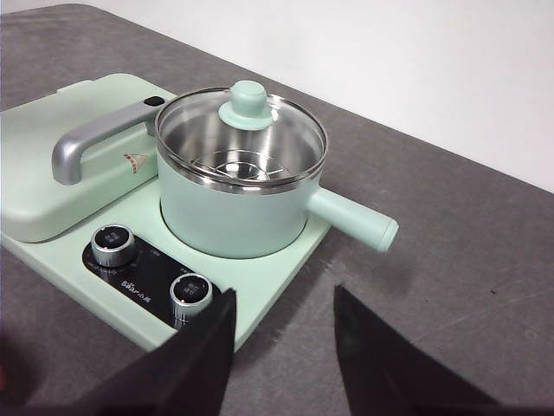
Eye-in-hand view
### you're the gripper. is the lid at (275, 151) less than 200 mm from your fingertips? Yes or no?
No

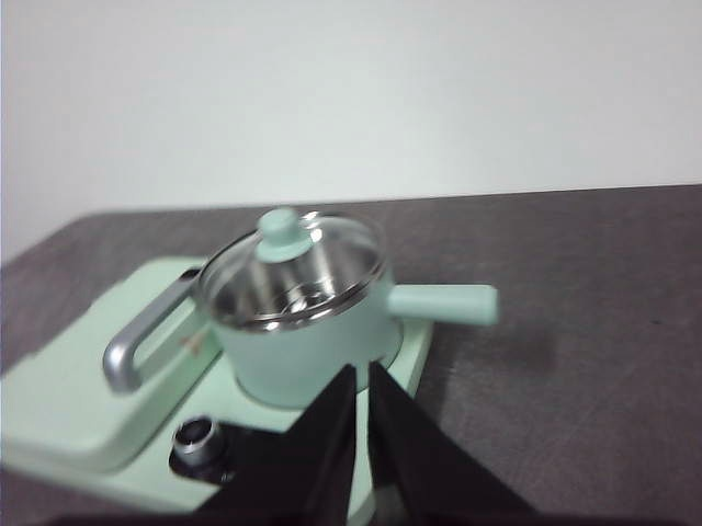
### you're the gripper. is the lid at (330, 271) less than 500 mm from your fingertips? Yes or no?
Yes

